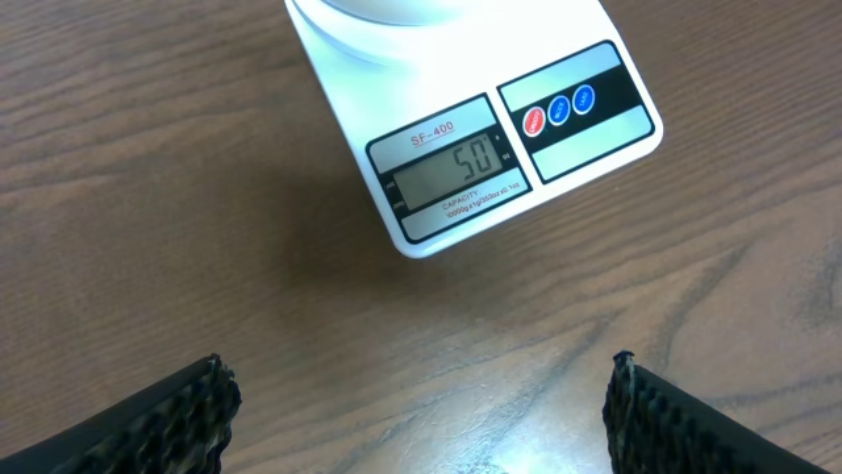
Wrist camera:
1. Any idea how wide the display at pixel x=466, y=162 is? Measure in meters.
0.020 meters
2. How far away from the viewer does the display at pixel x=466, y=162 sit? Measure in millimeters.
212 millimeters
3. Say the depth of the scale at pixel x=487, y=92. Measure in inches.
8.5 inches
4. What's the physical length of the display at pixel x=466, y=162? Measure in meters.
0.051 meters
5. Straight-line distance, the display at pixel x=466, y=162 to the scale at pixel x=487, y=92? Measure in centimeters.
3.8 centimeters
